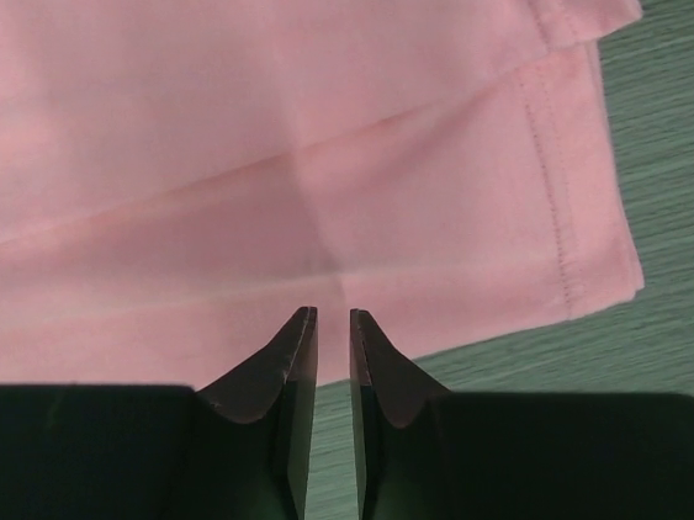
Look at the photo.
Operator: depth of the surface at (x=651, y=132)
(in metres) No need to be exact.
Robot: 0.16 metres
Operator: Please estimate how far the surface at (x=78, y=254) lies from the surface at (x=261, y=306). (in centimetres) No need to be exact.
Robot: 7 centimetres
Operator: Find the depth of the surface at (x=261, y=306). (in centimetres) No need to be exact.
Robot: 18 centimetres
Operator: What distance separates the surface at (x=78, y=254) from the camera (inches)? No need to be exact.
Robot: 7 inches
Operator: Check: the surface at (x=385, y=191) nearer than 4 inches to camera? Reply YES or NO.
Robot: NO
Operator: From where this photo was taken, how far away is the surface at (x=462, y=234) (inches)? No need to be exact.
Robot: 7 inches
